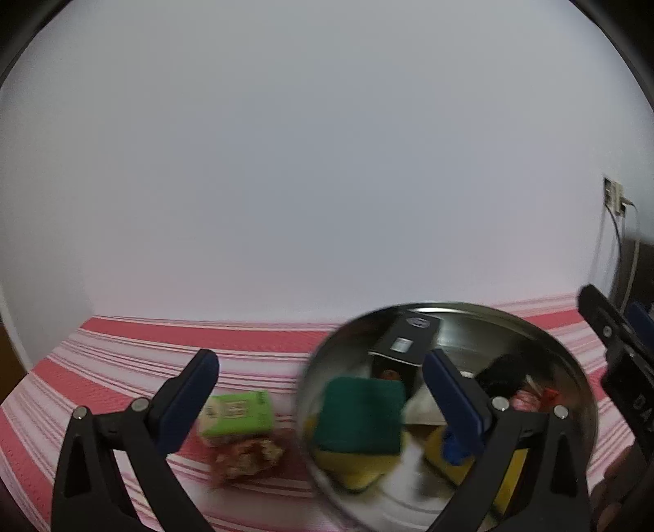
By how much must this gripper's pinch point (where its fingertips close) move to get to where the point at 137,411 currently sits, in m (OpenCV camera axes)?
(-0.058, 0.008, -0.076)

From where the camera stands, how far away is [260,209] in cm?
34.5

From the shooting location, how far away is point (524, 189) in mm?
318

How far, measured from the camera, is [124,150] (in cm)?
29.5

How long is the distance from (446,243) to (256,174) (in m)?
0.308

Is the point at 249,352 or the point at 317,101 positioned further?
the point at 249,352

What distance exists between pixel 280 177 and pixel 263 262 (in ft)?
0.432

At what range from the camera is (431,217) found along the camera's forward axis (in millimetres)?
344

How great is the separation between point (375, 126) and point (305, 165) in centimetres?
11.4

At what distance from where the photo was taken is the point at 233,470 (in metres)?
0.151

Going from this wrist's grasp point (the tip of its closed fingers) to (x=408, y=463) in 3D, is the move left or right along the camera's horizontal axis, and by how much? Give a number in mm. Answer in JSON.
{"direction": "right", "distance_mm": 78}

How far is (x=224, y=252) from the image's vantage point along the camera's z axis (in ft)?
1.221

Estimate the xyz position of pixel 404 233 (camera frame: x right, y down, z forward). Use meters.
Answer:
(0.124, -0.065, 0.356)

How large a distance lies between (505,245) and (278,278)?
0.405 meters

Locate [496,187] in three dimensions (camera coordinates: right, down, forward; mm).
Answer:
(293, -151, 320)

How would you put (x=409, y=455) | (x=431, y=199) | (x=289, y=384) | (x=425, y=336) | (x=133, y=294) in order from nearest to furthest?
(x=409, y=455) < (x=425, y=336) < (x=289, y=384) < (x=431, y=199) < (x=133, y=294)

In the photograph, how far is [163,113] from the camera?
0.275m

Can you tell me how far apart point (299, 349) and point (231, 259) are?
17.4 centimetres

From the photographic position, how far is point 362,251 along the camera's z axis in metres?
0.367

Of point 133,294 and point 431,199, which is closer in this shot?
point 431,199

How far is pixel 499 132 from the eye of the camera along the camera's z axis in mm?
282

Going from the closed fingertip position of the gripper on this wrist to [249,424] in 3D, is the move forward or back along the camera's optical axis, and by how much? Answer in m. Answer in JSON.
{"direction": "forward", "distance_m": 0.062}

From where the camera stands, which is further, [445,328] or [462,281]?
[462,281]

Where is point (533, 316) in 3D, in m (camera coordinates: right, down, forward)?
(0.410, 0.076, 0.347)

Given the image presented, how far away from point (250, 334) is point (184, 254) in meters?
0.174

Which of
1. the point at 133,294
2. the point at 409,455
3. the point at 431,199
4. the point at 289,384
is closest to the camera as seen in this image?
the point at 409,455

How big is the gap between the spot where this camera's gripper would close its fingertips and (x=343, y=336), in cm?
13.0
